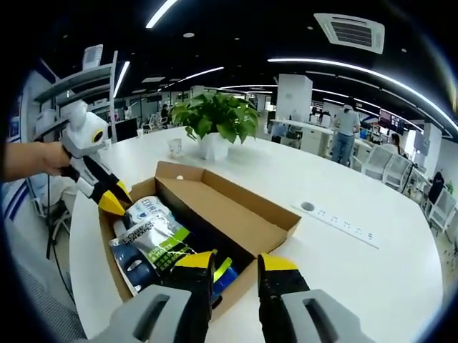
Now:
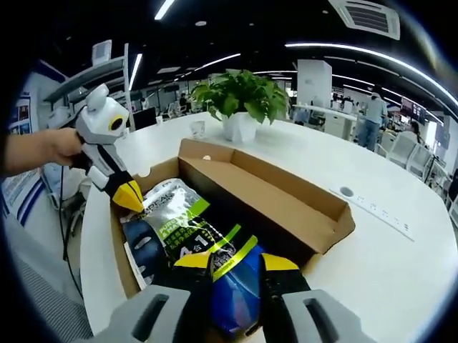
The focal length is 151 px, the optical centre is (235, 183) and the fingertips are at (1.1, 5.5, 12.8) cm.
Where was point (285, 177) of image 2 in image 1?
[248, 196]
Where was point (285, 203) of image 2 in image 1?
[243, 219]
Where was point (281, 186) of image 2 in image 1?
[245, 205]
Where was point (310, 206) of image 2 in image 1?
[268, 221]
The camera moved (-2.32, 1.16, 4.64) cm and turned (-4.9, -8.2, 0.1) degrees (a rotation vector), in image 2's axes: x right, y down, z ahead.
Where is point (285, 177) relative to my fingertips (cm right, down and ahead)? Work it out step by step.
Match in image 1: (248, 196)
Lens distortion: too large to triangulate
Depth ≈ 29.1 cm
Right of the camera ≈ 10.1 cm
Down from the camera ≈ -1.2 cm
From the fingertips = (right, down, depth) - fingertips = (10.1, -1.2, 29.1) - (1.1, 5.5, 12.8) = (9.0, -6.7, 16.3) cm
Between the fingers? no
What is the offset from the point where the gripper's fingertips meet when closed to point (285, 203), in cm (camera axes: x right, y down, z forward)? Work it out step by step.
Match in image 1: (243, 219)
Lens distortion: too large to triangulate
Depth ≈ 21.9 cm
Right of the camera ≈ 7.5 cm
Down from the camera ≈ 3.0 cm
From the fingertips = (right, down, depth) - fingertips = (7.5, 3.0, 21.9) - (1.1, 5.5, 12.8) = (6.4, -2.5, 9.1) cm
Between the fingers? no
